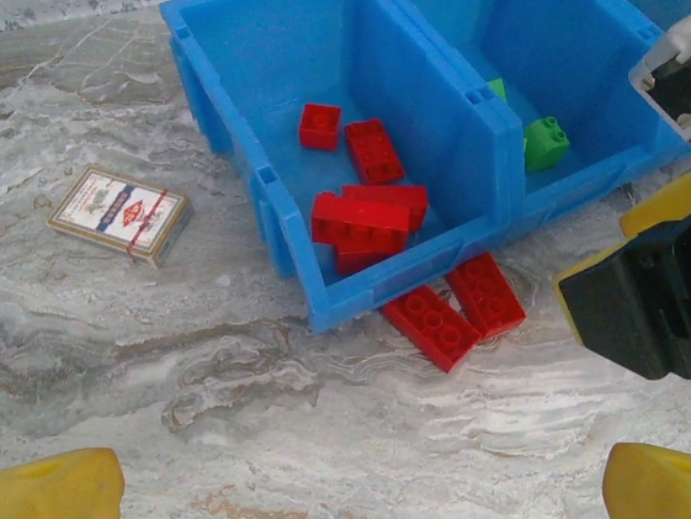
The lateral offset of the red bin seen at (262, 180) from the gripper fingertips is 5.4 cm left.
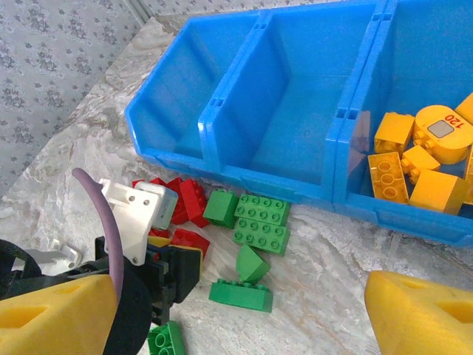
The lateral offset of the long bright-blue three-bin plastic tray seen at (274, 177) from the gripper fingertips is 4.2 cm right.
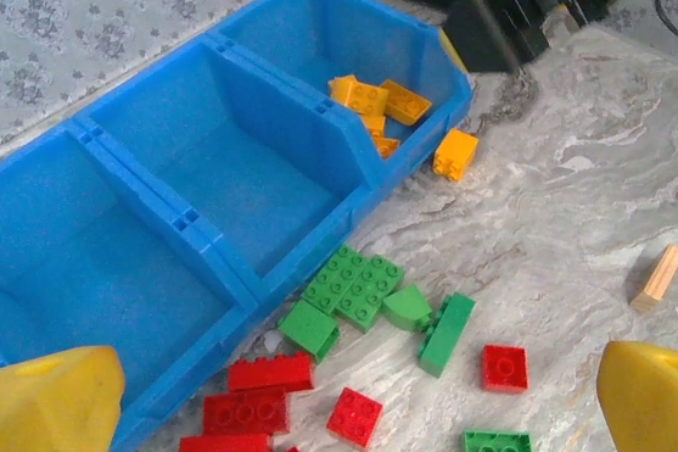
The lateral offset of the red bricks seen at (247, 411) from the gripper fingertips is 8.2 cm left.
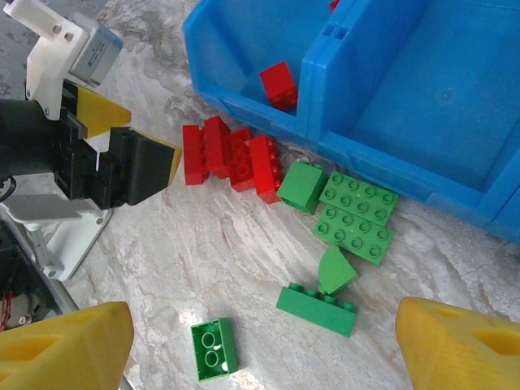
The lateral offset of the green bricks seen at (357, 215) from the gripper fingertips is 8.5 cm right.
